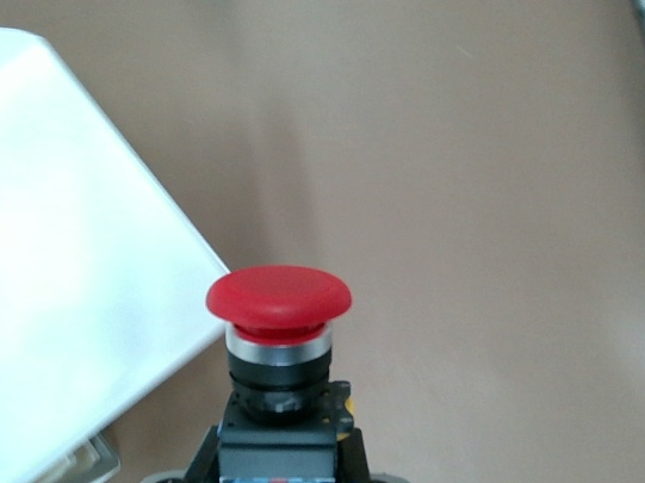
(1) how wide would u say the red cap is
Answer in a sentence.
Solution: To grasp the red cap, the gripper must open about 4.0 cm.
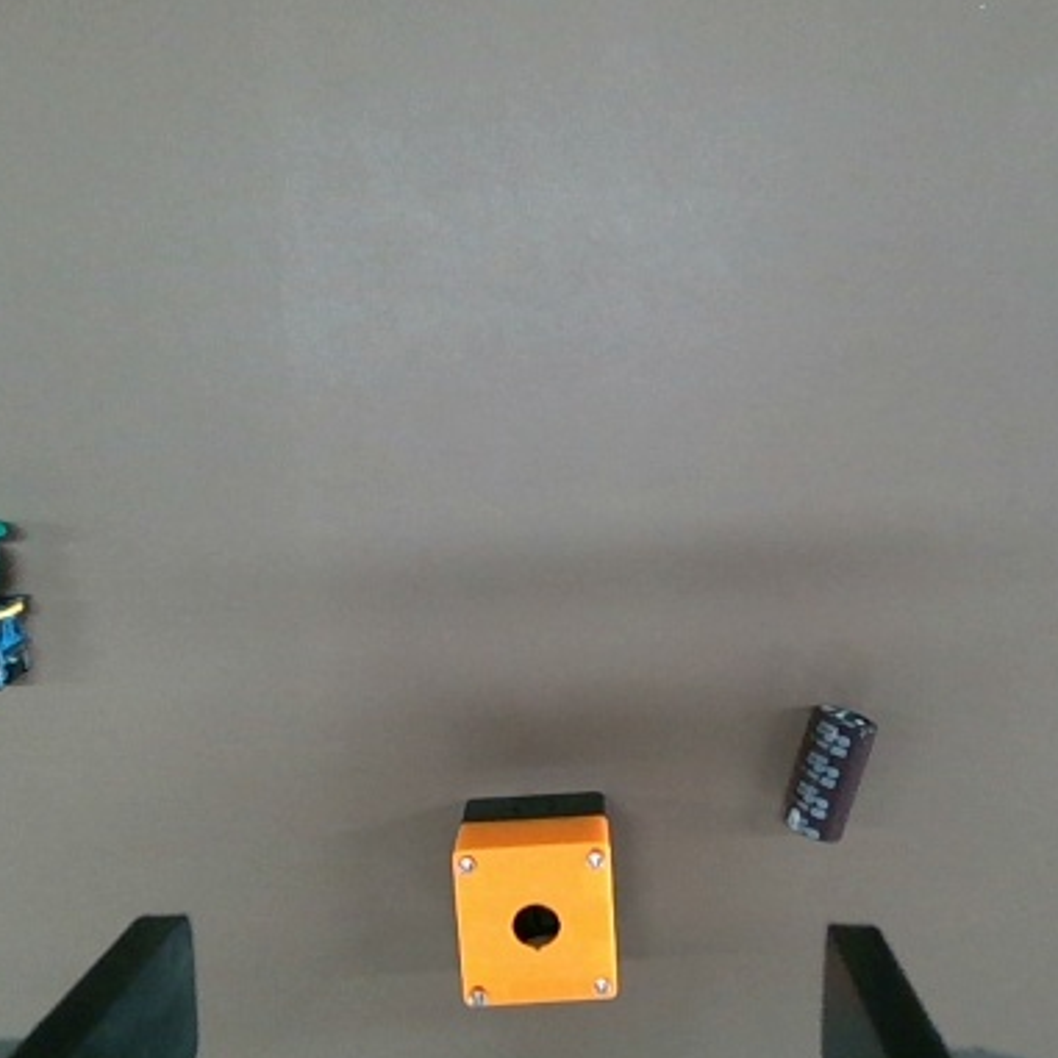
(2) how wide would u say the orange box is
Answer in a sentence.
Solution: To grasp the orange box, the gripper must open about 7.1 cm.
